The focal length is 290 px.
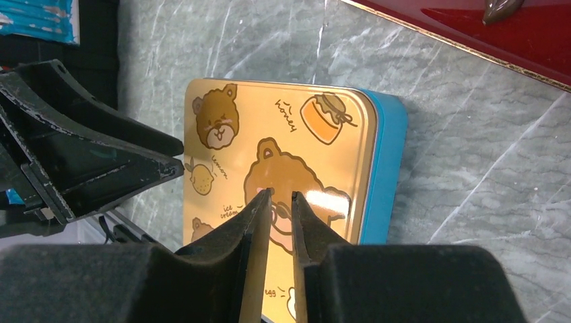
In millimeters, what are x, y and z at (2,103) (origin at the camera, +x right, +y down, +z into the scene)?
(-166, -33, 166)

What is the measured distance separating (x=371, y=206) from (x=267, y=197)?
83 millimetres

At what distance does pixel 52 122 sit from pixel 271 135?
138 mm

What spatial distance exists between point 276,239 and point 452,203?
129 millimetres

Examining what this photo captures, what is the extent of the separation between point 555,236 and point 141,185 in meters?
0.282

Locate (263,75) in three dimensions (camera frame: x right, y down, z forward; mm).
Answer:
(-28, -86, 296)

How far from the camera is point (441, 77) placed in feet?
0.664

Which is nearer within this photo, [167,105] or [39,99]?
[39,99]

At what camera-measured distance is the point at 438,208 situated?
0.212 m

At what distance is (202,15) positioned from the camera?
0.341m

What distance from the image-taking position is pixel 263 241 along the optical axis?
0.392ft

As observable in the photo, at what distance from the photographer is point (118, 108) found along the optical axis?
0.489 m

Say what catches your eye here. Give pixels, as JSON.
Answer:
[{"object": "dark-brown cookie", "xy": [501, 8]}]

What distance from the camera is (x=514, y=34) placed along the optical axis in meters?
0.174

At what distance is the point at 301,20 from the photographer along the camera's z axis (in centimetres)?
26.3

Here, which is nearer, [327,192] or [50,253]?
[50,253]

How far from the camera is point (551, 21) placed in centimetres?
16.5
